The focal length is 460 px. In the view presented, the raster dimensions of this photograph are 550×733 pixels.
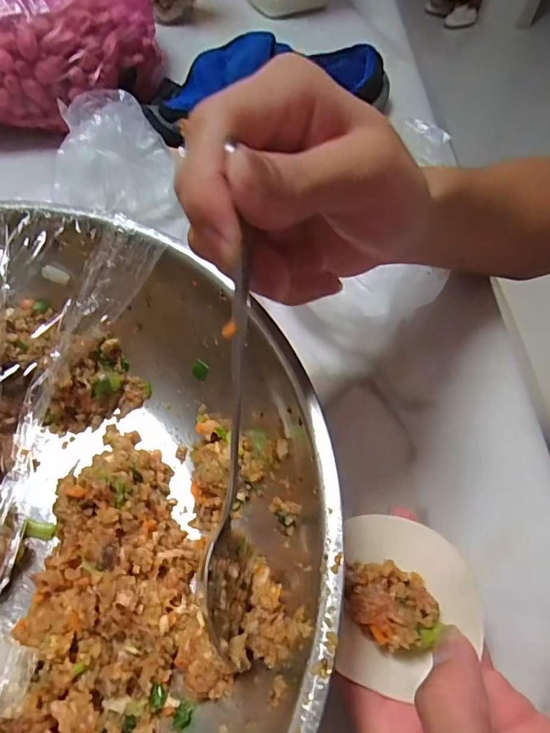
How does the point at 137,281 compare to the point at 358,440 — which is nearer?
the point at 137,281

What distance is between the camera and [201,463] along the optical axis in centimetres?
24.0

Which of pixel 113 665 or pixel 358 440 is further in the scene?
pixel 358 440

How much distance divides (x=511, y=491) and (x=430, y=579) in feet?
0.30

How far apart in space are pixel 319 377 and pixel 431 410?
0.234 ft

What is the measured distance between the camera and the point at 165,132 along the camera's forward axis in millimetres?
398

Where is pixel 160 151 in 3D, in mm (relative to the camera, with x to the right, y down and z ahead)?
(-99, -178, 395)

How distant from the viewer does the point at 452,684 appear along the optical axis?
145 mm

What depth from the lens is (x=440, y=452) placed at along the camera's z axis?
27.4 cm

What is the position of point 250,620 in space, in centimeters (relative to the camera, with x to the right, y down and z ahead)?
(-1.0, 9.8, 17.0)

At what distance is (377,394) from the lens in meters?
0.29

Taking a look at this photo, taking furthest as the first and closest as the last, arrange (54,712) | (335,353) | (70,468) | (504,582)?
1. (335,353)
2. (70,468)
3. (504,582)
4. (54,712)

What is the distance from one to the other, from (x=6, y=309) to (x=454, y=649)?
28.7 cm

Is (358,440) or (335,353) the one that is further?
(335,353)

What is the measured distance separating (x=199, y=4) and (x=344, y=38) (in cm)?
19.0

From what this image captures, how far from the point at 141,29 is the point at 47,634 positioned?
19.22 inches

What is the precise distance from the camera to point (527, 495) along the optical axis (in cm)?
26.2

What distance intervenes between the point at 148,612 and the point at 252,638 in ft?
0.20

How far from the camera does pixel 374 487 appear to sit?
25.9 cm

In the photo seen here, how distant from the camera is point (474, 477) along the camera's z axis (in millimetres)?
266

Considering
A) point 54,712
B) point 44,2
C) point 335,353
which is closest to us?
point 54,712

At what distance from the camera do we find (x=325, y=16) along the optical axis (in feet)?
1.98

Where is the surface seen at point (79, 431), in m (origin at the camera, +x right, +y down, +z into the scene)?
(-0.119, 0.041, 0.270)
